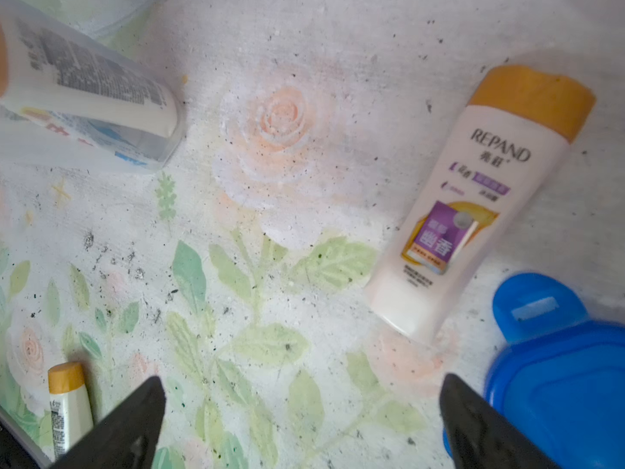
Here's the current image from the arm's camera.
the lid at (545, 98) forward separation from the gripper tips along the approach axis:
6.1 cm
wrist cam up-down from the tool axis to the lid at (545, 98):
up by 7.8 cm
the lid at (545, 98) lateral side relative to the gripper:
right
